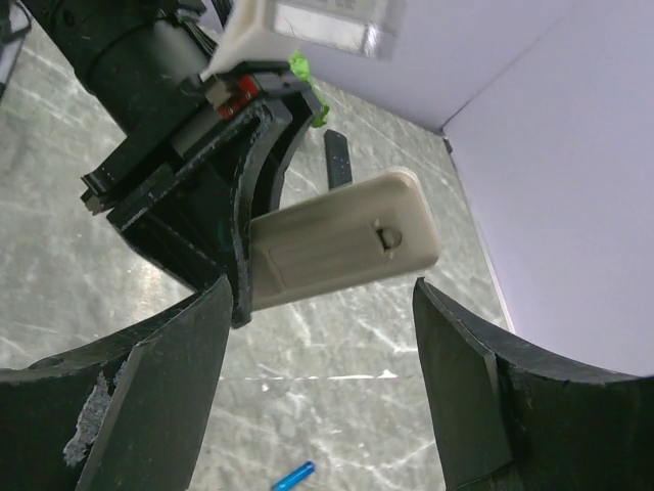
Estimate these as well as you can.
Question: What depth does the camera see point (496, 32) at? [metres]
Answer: I'd say 0.719 metres.

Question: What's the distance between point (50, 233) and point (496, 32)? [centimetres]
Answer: Roughly 75.4 centimetres.

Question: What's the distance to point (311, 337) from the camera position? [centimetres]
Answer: 44.2 centimetres or so.

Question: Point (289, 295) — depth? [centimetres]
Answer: It's about 20.8 centimetres away.

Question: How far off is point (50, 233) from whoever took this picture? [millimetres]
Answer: Roughly 340 millimetres from the viewpoint.

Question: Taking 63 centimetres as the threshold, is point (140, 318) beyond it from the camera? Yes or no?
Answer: No.

